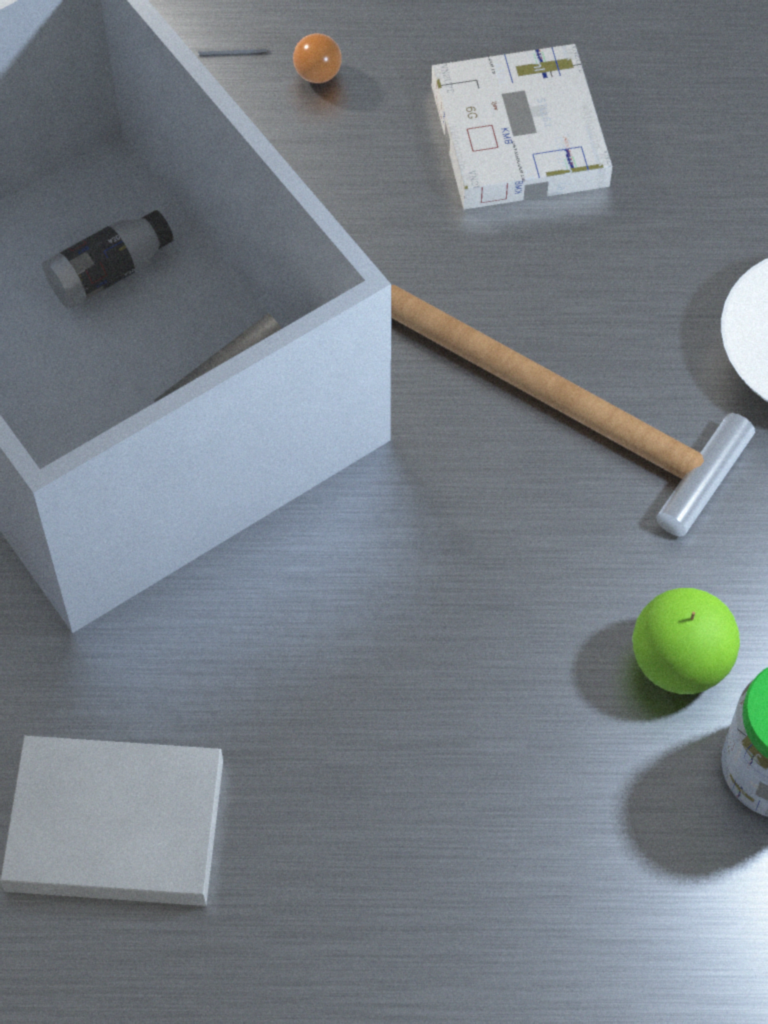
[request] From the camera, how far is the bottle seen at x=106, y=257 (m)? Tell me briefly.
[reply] I'd say 1.84 m.
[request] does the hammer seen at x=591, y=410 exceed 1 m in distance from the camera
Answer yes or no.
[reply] yes
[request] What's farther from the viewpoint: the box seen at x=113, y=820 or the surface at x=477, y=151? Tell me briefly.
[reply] The surface at x=477, y=151, by depth.
